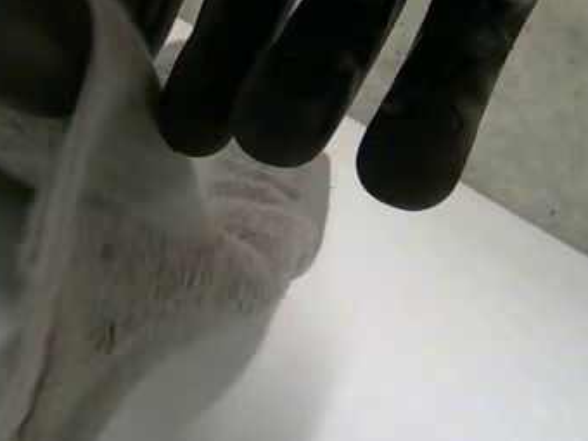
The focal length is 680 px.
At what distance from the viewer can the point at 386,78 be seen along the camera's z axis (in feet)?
2.16

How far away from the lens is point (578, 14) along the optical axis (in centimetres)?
60.8

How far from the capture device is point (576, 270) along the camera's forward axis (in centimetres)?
60.0

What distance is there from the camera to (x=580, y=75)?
62.1 centimetres

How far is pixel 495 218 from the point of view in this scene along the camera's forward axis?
620 millimetres

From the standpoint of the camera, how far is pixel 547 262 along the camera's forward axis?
0.59m

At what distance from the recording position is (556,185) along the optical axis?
652mm

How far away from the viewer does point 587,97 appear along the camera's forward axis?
0.62 metres
